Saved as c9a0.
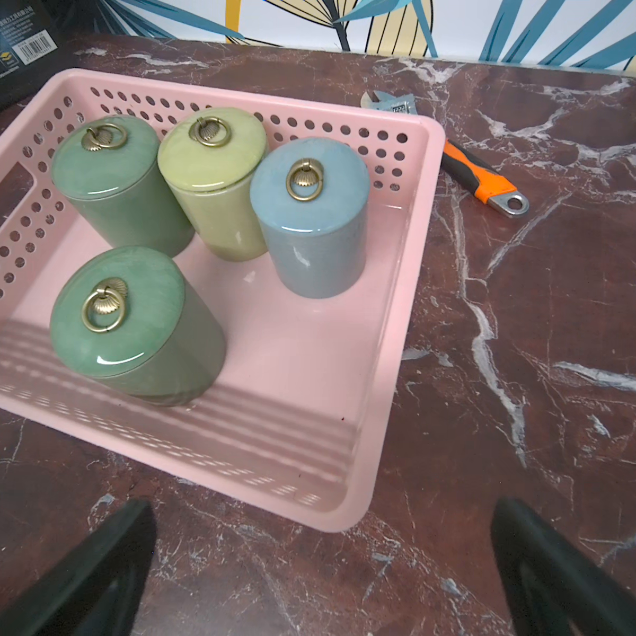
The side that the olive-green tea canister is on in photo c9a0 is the left.
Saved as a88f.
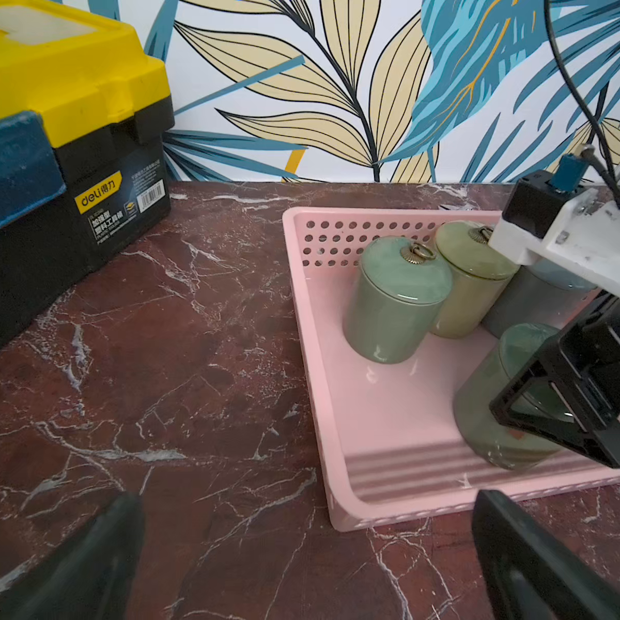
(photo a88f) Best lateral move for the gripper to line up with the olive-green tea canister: right.
